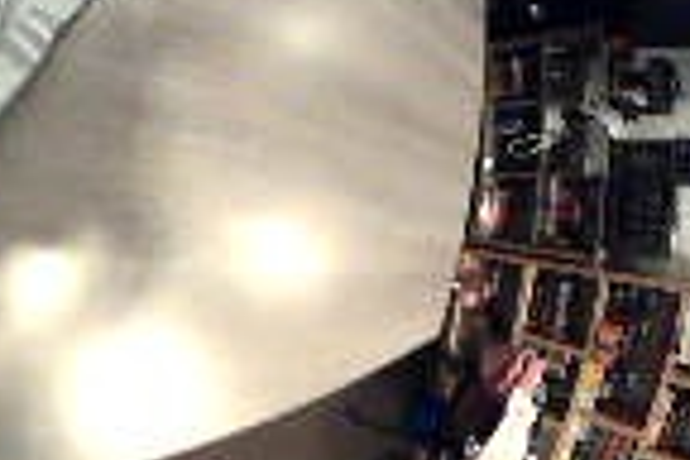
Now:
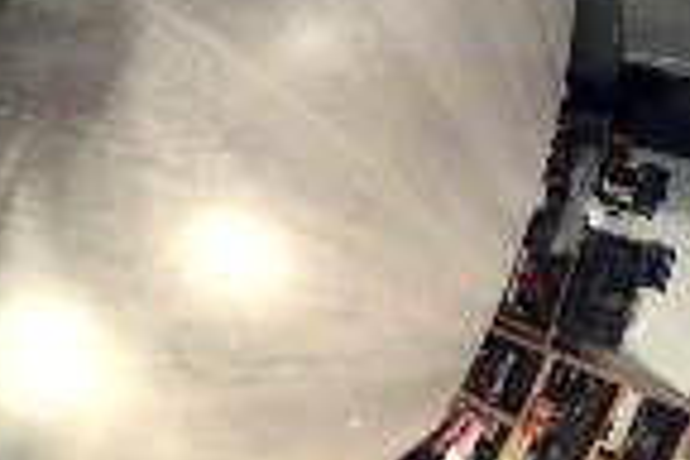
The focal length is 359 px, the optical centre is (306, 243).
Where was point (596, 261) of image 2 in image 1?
[626, 171]
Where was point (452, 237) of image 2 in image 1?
[354, 143]
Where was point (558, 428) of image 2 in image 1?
[628, 352]
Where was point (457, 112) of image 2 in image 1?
[316, 47]
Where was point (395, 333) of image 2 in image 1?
[316, 225]
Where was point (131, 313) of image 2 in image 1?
[90, 207]
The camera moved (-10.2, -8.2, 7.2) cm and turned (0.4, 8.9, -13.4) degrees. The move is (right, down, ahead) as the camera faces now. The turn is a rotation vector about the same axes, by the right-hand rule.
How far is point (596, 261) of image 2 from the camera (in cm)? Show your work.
Same point in image 1: (626, 171)
Lens distortion: too large to triangulate
Depth by eye ≈ 151.2 cm
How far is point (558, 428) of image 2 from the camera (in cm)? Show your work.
Same point in image 1: (628, 352)
Lens distortion: too large to triangulate
Depth by eye ≈ 148.8 cm
